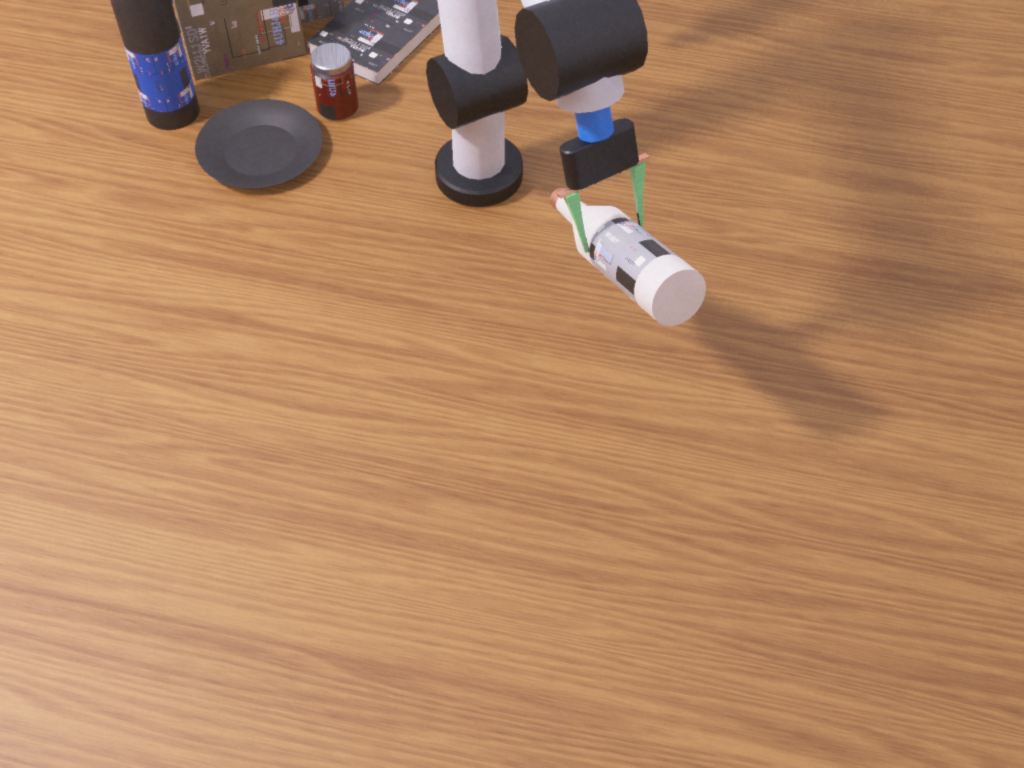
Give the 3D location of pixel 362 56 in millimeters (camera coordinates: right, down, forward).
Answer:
(-253, -555, 2101)

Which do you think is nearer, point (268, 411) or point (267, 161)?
point (268, 411)

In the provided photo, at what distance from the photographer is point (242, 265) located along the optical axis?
1.866m

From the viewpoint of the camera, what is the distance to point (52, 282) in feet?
6.052

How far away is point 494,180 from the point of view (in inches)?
75.70

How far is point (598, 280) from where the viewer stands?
185.2 centimetres

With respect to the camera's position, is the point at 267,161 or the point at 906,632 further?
the point at 267,161

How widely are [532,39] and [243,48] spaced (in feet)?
2.838

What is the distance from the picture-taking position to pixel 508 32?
7.159ft

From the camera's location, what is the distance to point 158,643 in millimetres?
1512

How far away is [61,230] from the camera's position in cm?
190.5

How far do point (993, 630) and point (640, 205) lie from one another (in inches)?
26.92

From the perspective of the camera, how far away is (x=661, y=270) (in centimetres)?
146.5

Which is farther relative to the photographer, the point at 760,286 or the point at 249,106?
the point at 249,106

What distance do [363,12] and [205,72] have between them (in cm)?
29.5

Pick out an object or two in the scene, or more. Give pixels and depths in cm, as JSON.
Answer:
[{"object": "bottle", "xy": [638, 263], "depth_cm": 149.2}]

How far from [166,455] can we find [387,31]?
2.896ft

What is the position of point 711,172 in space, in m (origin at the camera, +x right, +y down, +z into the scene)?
(0.319, -0.338, 1.984)
